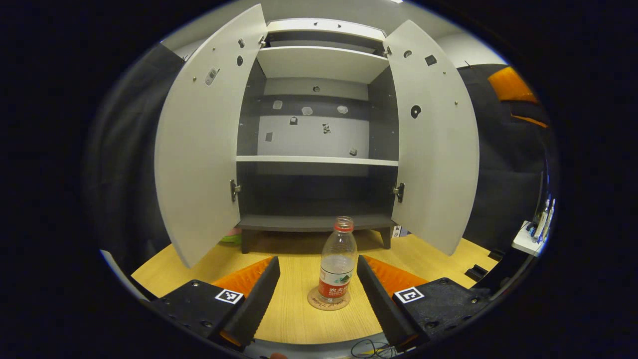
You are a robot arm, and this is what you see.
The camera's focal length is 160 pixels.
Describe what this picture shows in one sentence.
A fisheye view shows two dark gripper fingers around a clear bottle with a red cap on a round coaster, with an open, empty-looking cabinet behind it on a wooden surface.
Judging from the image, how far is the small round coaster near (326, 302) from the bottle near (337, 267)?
5.0 inches
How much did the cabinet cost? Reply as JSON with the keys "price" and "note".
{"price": null, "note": "The price of the cabinet can't be told from the photo."}
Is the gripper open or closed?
The gripper is open.
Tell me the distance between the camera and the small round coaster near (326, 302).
8.9 inches
